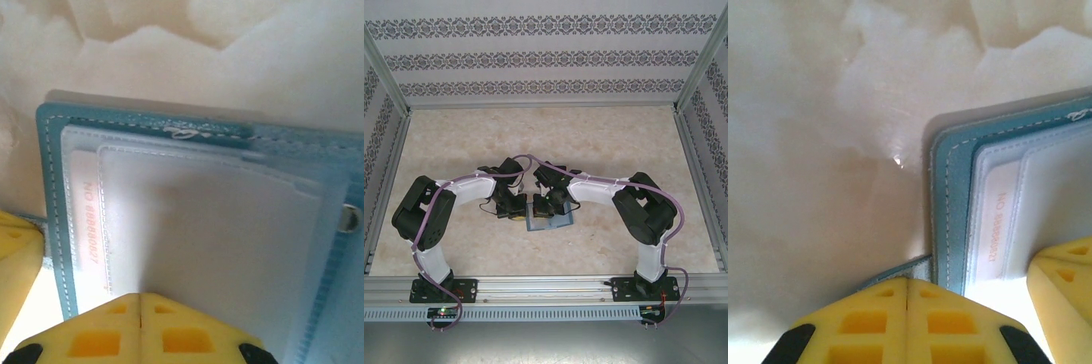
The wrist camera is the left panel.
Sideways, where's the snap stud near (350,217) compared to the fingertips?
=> It's 4.2cm right.
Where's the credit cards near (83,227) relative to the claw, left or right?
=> Confirmed: left.
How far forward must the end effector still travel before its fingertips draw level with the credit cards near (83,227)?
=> 1.5cm.
